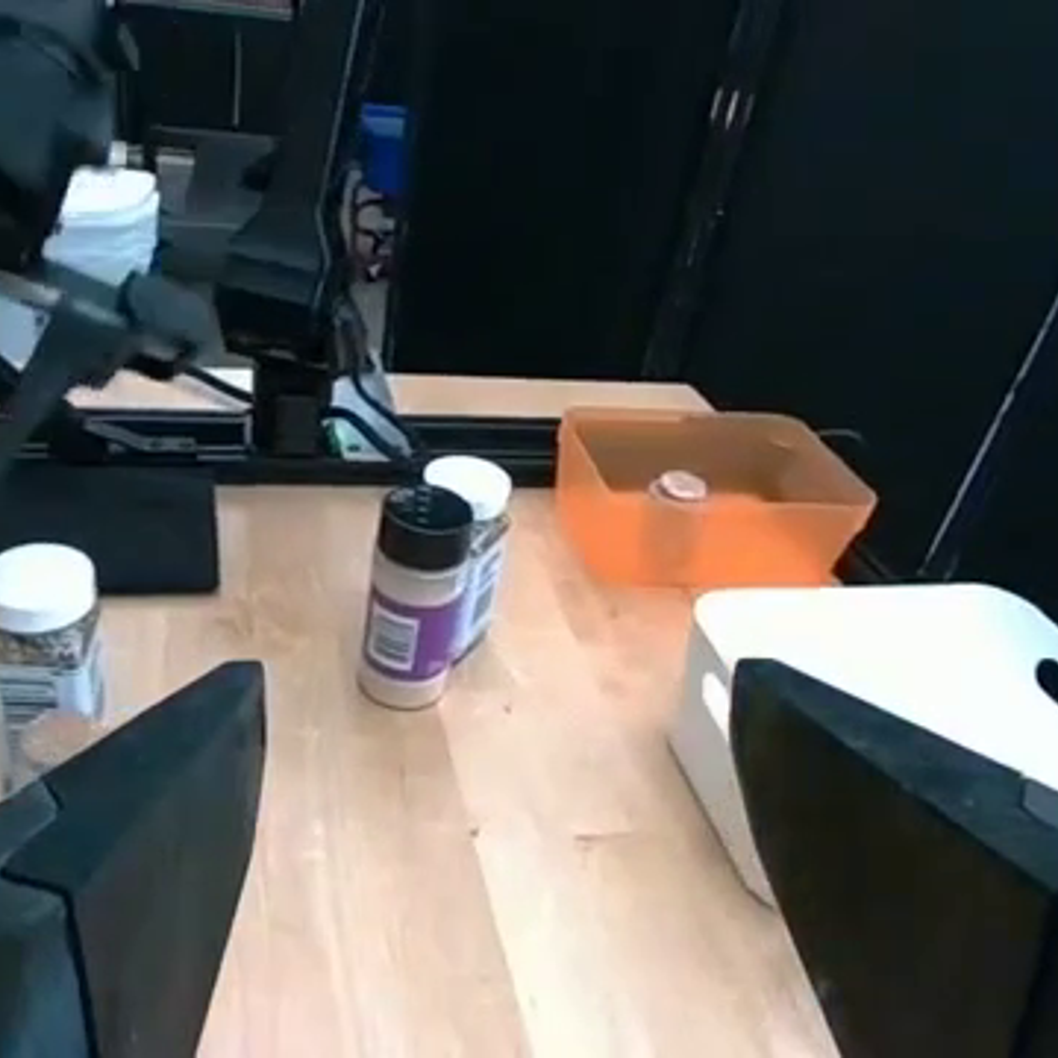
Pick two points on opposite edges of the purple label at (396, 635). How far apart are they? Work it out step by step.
Physical size ~ 4.6 cm
Endpoints: (364, 632), (455, 641)
Apparent size = sqrt((455 - 364)**2 + (641 - 632)**2) = 91 px
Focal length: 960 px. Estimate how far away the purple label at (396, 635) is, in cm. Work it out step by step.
Distance = focal length * physical size / apparent size = 960 * 4.6 / 91 = 48.5 cm
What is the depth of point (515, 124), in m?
1.27
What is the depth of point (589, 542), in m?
0.61
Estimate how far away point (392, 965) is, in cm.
37.6
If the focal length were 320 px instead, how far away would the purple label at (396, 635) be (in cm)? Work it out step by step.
Distance = focal length * physical size / apparent size = 320 * 4.6 / 91 = 16.2 cm
